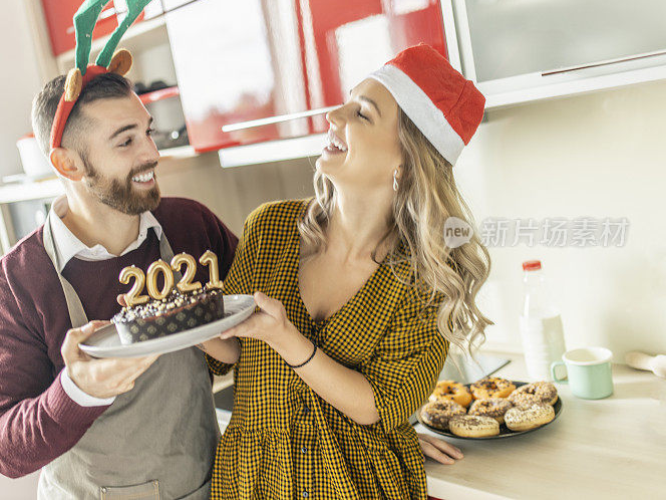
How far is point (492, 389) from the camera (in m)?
1.56
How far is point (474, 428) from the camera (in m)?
1.37
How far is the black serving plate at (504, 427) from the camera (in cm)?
140.3
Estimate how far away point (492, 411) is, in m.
1.44
